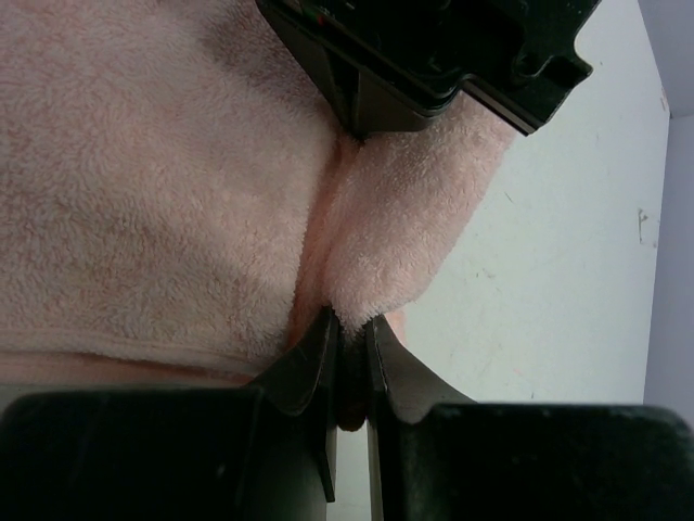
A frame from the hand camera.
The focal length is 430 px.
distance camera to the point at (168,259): 0.126 m
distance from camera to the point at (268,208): 0.150 m
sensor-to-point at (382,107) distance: 0.116 m
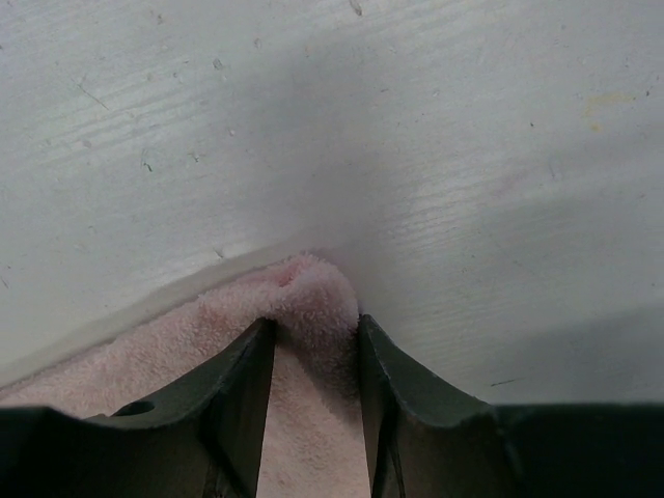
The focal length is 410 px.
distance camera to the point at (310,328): 0.144 m
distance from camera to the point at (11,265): 0.145 m
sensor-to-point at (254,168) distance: 0.132 m
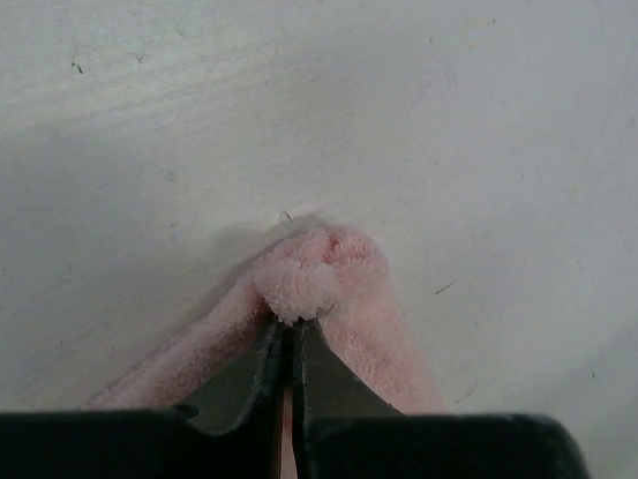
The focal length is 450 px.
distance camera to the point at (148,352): 0.137 m
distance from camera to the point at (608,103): 0.224 m
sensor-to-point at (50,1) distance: 0.112 m
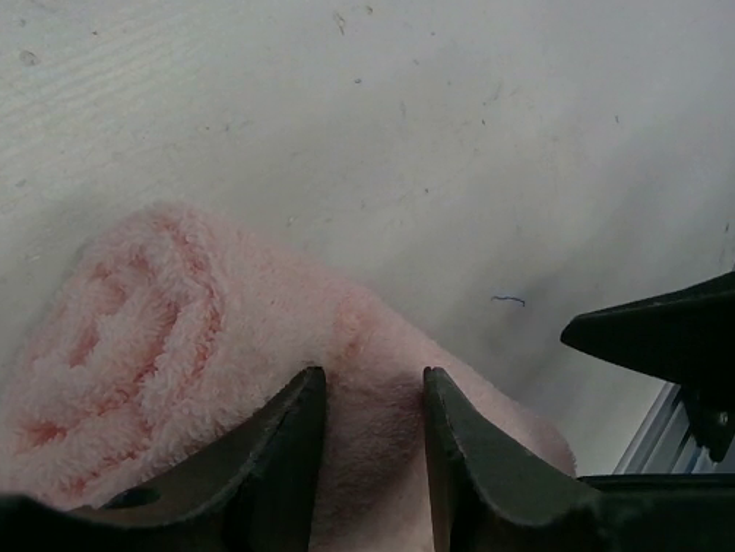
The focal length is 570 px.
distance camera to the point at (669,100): 0.346 m
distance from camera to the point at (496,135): 0.246 m
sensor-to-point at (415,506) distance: 0.151 m
